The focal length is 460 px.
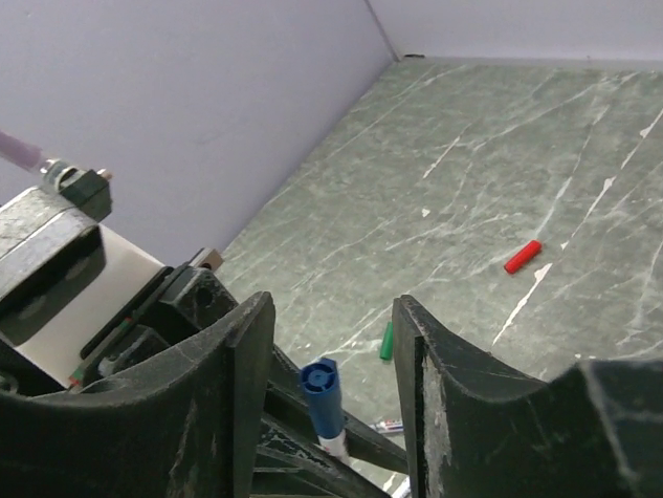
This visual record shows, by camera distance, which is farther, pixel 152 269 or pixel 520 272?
pixel 520 272

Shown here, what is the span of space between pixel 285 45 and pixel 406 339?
751 mm

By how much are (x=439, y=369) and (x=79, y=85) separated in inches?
27.52

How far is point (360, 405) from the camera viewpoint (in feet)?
1.534

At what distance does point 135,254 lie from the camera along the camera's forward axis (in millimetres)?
193

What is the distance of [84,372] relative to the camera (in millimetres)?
167

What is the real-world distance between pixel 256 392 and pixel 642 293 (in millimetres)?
378

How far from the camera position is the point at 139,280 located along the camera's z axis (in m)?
0.191

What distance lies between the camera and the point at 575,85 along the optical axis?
55.9cm

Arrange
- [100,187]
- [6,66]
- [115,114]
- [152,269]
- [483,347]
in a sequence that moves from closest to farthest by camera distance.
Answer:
[100,187], [152,269], [483,347], [6,66], [115,114]

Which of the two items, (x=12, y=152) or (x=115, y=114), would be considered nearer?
(x=12, y=152)

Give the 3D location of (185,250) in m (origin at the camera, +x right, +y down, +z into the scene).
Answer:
(-0.247, 0.002, 0.782)

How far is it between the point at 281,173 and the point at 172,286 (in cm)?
66.6

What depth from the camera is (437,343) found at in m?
0.096

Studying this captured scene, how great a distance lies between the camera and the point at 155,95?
2.237 ft

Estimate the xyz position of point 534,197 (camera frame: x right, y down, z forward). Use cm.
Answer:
(22.6, -5.7, 49.4)

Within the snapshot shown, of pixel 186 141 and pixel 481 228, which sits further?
pixel 186 141

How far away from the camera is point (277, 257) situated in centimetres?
70.3

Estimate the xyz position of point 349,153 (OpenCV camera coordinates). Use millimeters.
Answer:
(30, -159, 760)

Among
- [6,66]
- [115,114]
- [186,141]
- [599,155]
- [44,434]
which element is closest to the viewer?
[44,434]

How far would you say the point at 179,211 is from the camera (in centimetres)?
75.5

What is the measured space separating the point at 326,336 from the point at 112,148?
0.420 meters

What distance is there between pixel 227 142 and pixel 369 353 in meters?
0.449
